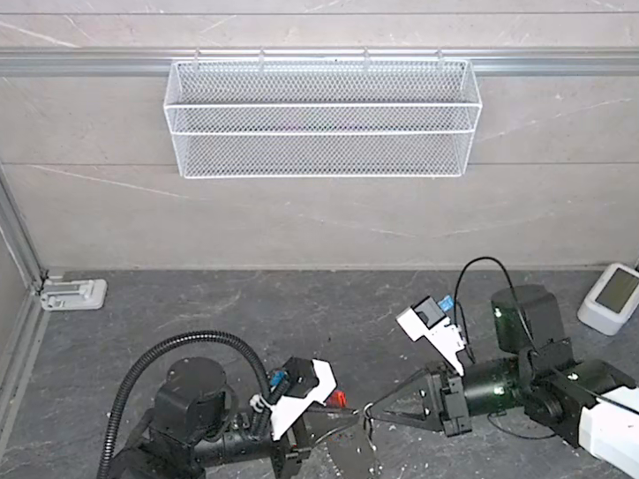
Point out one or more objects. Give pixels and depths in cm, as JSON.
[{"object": "white wire mesh basket", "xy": [426, 129], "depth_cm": 89.9}, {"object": "white digital clock device", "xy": [620, 289], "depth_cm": 114.9}]
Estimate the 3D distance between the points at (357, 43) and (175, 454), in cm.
65.0
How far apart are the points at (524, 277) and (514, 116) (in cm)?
33.3
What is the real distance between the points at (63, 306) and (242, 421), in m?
0.648
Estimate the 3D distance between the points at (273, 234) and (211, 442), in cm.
64.8
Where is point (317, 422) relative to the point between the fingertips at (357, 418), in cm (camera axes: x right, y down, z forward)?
-4.5, -0.3, -4.5
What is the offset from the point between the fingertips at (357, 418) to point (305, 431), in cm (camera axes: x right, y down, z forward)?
-5.7, 0.6, -5.7
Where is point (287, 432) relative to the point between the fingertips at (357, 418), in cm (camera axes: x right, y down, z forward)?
-7.6, 0.4, -7.0
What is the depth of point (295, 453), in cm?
64.9
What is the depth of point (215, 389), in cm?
60.1
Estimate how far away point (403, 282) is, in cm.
122.9
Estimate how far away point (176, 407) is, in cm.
58.5
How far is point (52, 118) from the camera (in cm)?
102.5
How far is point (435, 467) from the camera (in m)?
0.975
